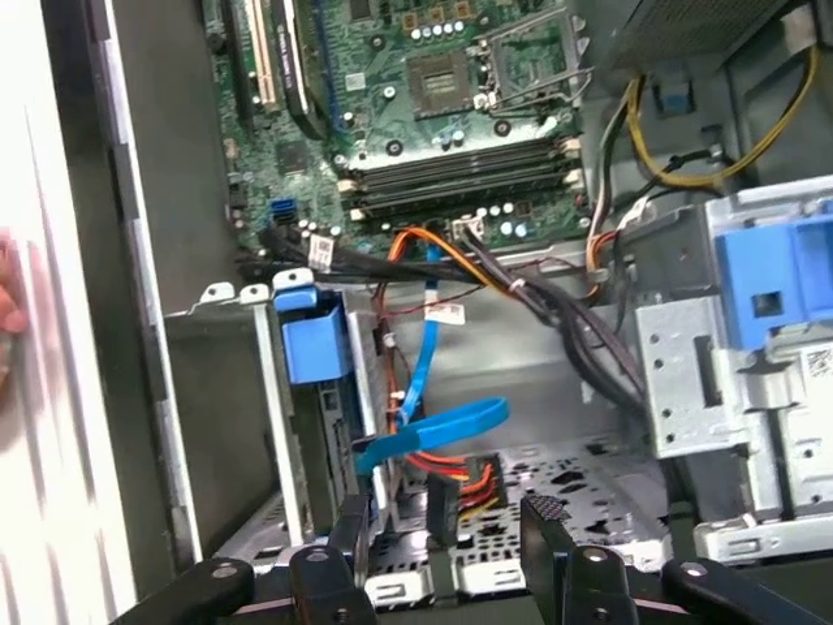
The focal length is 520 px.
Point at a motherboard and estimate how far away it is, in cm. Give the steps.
Pixel: (456, 78)
Edge pixels: (223, 127), (579, 127)
Apparent size = 579 - 223 = 356 px
True size ~ 25.0 cm
Depth = focal length * true size / apparent size = 520 * 25.0 / 356 = 36.5 cm
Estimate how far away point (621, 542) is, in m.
0.224
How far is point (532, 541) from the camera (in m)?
0.137
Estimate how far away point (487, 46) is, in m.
0.350
